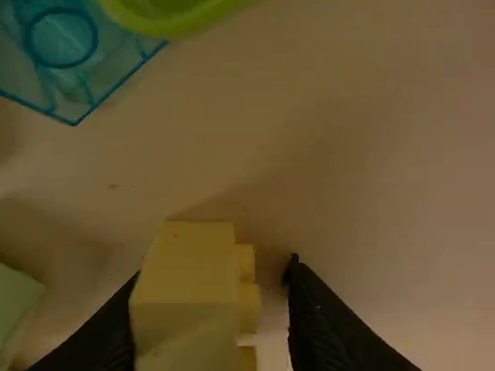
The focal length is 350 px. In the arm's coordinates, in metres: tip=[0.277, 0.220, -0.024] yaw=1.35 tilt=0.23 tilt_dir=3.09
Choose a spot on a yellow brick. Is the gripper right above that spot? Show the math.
Yellow brick: at (187, 294)
Spot straight below the gripper: (222, 278)
Offset right in the image ≈ -0.006 m
Offset up in the image ≈ 0.016 m, after correcting for the viewing angle (in raw pixels, the point is below the landing spot)
Image right, in the arm's axes = (cos(yaw), sin(yaw)) = (cos(1.35), sin(1.35)) = (0.219, 0.976)
Image up, in the arm's axes = (-sin(yaw), cos(yaw)) = (-0.976, 0.219)
Move = offset right · image right + offset up · image up = -0.006 · (0.219, 0.976) + 0.016 · (-0.976, 0.219) = (-0.017, -0.002) m
Goal = tip + move = (0.277, 0.220) + (-0.017, -0.002) = (0.260, 0.218) m
Length of the move = √((-0.017)² + (-0.002)²) = 0.017 m
Lined up (within 0.02 m)? 0.017 < 0.02, so yes
